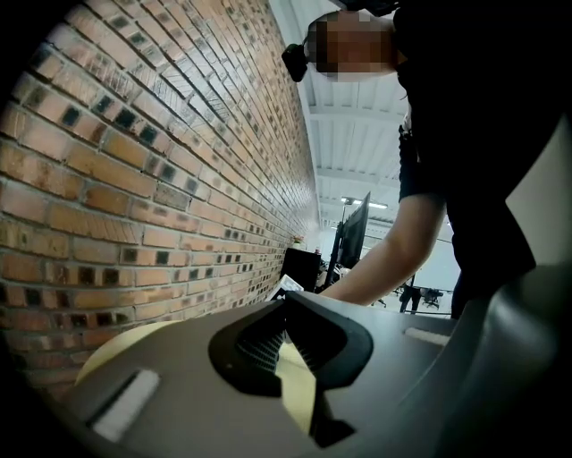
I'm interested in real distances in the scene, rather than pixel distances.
- What's the distance between pixel (257, 156) and pixel (348, 164)?
- 261 cm
- What's the distance between pixel (168, 273) and pixel (367, 161)?
- 319 cm
- What's the distance between pixel (324, 222) and pixel (338, 215)?
- 48 cm
- distance from camera to pixel (180, 179)?
- 33 cm
- closer one? pixel (348, 164) / pixel (257, 156)
- pixel (257, 156)
- Which has the larger depth value, pixel (168, 273) or pixel (324, 222)?
- pixel (324, 222)
- So how far away from us is pixel (367, 161) in this picture?
- 232 cm
- From this vantage point, how far off is pixel (338, 215)?
- 408 cm
